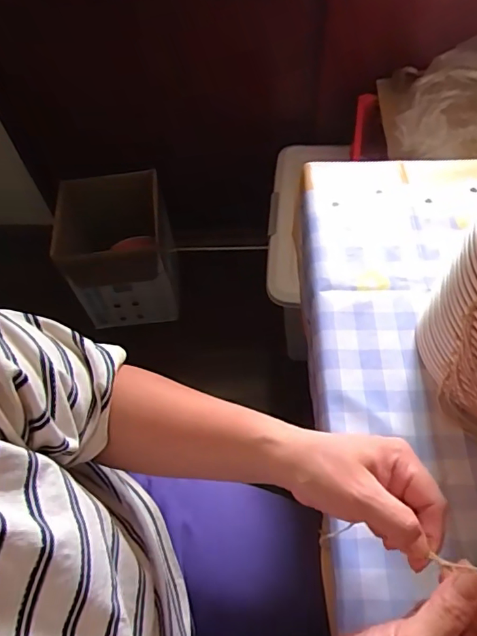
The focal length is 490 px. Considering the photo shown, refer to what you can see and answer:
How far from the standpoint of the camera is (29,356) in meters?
0.340

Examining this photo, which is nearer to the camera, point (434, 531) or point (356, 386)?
point (434, 531)

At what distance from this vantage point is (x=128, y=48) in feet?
2.996

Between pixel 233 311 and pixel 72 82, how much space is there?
66.3cm

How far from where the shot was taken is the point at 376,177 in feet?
1.943

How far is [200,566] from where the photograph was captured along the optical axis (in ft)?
1.601

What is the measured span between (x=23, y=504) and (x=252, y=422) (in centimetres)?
16.3

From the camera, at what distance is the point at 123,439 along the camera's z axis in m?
0.402

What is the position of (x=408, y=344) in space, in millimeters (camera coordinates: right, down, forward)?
(168, 26, 483)

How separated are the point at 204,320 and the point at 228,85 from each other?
1.983ft

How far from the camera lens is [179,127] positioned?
3.613 feet

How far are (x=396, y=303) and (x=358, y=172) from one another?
191mm

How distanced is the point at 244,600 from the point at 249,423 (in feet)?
0.753

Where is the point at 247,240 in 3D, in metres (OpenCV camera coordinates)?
(0.026, -0.228, 1.436)

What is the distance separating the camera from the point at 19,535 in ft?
0.882

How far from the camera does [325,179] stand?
0.597 metres

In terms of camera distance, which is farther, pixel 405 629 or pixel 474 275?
pixel 474 275

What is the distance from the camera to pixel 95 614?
1.025 feet

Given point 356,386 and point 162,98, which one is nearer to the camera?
point 356,386

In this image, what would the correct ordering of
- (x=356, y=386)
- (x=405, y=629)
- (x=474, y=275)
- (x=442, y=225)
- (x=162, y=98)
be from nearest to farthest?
(x=405, y=629) < (x=474, y=275) < (x=356, y=386) < (x=442, y=225) < (x=162, y=98)

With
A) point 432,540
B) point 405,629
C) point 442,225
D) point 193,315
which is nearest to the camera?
point 405,629

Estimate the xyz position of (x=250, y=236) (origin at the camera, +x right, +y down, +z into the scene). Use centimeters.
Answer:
(3.5, -23.9, 142.4)

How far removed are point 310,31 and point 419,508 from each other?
0.864m
